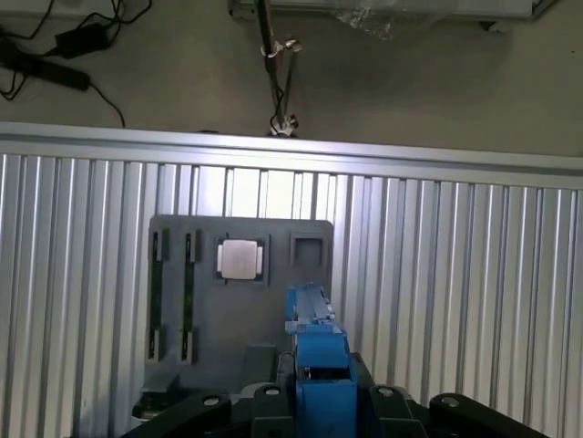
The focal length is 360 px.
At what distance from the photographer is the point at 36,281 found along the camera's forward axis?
1.335 ft

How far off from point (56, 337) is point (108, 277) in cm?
9.1

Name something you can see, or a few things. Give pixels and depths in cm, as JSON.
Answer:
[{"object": "grey holder block", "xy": [241, 302], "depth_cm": 39.9}]

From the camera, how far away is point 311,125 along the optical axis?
1.25 meters

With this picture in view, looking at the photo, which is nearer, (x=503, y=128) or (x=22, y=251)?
(x=22, y=251)

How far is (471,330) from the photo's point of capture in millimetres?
406

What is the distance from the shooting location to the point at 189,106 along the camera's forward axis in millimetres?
1250

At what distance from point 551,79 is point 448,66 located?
0.37 m

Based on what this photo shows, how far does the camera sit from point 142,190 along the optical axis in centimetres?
41.1

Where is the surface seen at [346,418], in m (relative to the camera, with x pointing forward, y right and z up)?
(0.115, 0.018, -0.063)

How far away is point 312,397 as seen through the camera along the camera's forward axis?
4.52 inches

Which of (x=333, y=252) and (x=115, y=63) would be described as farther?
(x=115, y=63)

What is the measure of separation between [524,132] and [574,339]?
1088 mm

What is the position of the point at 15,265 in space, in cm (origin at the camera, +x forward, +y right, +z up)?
(40.9, -31.9, -4.8)

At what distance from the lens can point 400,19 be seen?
1147mm

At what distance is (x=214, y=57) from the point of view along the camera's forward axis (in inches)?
49.43

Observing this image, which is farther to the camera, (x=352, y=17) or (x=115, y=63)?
(x=115, y=63)

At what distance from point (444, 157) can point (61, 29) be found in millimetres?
1417
